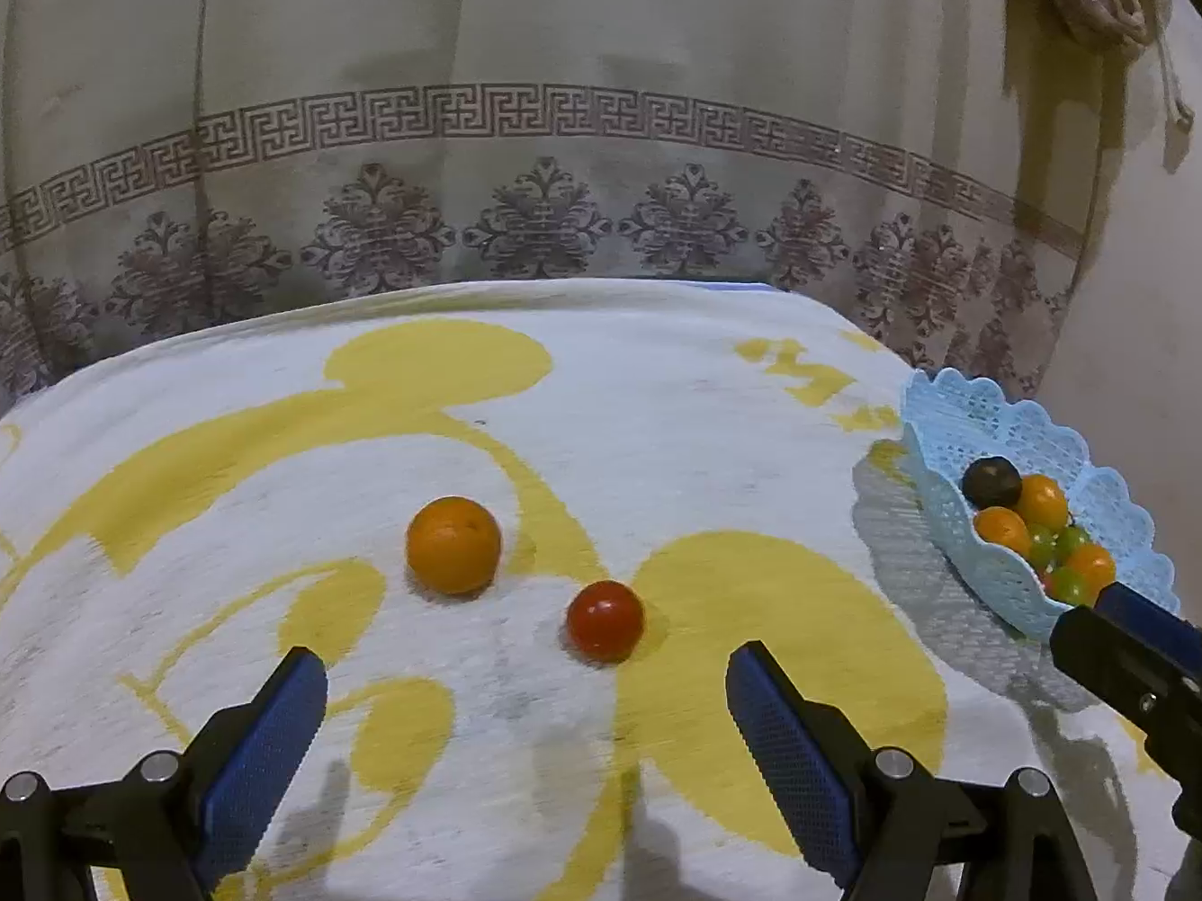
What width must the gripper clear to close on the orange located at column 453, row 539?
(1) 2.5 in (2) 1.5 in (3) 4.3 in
2
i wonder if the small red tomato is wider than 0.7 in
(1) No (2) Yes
2
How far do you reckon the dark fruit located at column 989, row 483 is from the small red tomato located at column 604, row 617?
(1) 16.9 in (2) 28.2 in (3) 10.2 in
3
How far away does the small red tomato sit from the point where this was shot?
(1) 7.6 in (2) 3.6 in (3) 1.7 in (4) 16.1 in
1
